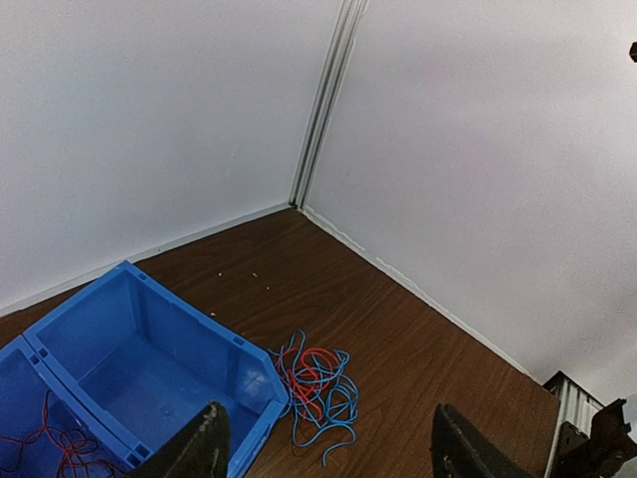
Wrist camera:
Input: How far in the gripper's pointing direction does the blue bin at (140, 358) lie beyond the fingertips? Tell me briefly.
Output: 0.210m from the fingertips.
Input: right of the claw: the blue bin at (140, 358)?
Output: nope
